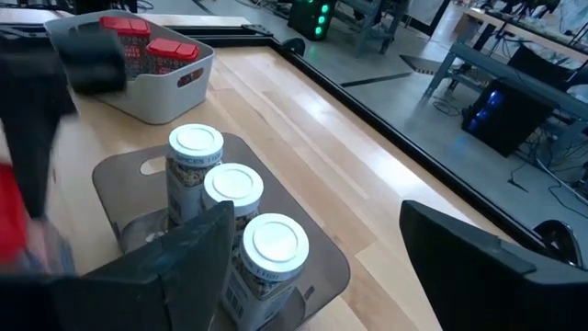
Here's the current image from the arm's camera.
Question: If paint floods the photo upward from the bottom, does the white lid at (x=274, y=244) stay clear of it longer than the white-lidded jar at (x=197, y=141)?
Answer: no

Question: If you crop this photo a little at a time from the top edge, which of the white lid or the white-lidded jar gets cut off first?
Answer: the white-lidded jar

Question: If the right half of the photo were blacked out, could you still see the white-lidded jar?
Answer: yes

